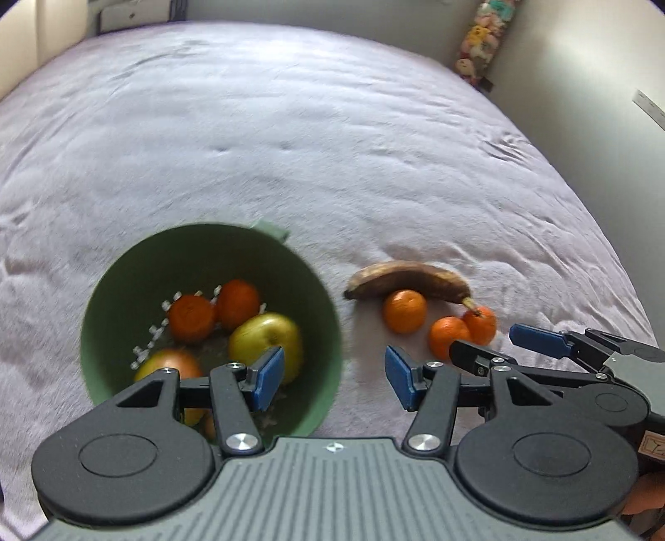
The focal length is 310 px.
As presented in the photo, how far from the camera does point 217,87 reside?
56.3 centimetres

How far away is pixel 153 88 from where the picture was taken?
523 millimetres

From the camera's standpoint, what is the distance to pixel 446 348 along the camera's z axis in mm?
298

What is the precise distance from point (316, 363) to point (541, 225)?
565 millimetres

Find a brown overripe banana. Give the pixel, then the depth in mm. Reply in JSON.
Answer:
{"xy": [407, 276], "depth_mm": 328}

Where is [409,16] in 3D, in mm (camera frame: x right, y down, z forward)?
(536, -1869, 1577)

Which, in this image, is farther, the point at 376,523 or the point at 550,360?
the point at 550,360

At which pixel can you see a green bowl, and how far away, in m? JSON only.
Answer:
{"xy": [124, 270], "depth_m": 0.209}

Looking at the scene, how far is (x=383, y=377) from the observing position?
0.29 meters

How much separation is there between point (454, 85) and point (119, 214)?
1283 millimetres

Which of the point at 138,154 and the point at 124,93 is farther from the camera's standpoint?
the point at 124,93

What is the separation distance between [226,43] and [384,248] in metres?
0.97

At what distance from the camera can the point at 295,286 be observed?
260mm

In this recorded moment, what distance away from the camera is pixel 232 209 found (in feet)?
1.19

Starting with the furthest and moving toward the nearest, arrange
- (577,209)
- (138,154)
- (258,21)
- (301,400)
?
(258,21), (577,209), (138,154), (301,400)

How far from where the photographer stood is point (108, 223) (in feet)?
0.99

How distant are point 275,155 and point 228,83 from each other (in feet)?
1.09

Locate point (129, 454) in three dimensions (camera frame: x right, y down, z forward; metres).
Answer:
(-0.044, 0.038, 0.048)

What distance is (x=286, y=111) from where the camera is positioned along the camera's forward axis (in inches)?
21.29

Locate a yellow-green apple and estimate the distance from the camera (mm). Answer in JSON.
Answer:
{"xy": [262, 336], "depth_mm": 218}
